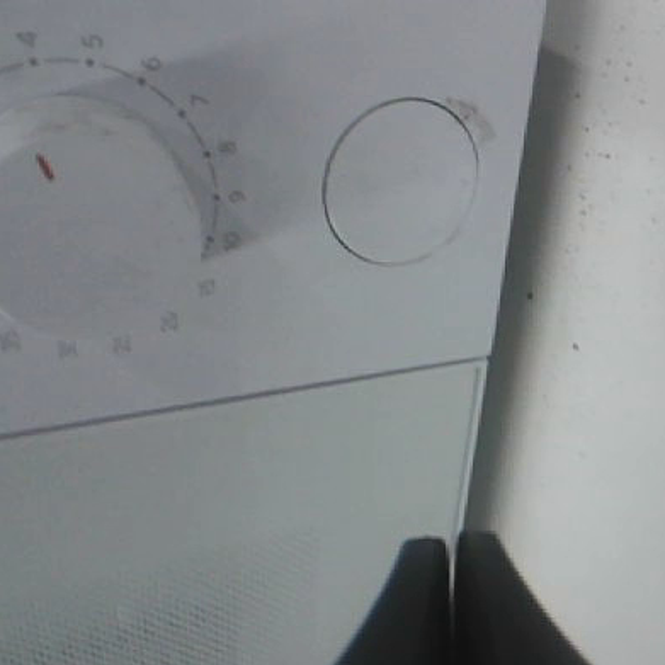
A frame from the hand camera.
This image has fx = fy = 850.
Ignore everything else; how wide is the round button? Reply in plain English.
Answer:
I'd estimate 3.2 centimetres.
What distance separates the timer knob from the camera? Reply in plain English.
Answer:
Somewhere near 13.4 centimetres.
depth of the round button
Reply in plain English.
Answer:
The round button sits about 17.1 centimetres away.
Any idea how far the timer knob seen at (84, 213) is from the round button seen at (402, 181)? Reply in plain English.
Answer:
I'd say 6.2 centimetres.
